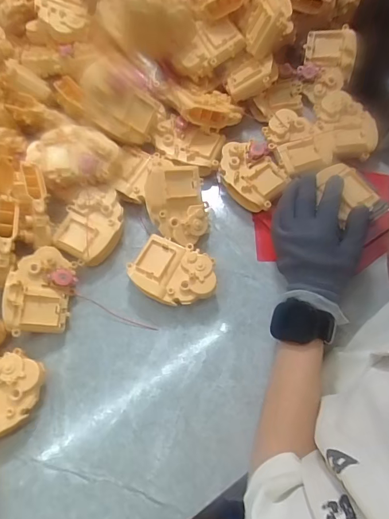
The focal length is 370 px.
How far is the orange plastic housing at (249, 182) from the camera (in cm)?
49.4
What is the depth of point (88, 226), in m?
0.453
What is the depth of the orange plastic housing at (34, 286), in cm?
42.6
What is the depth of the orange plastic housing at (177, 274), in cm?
44.4
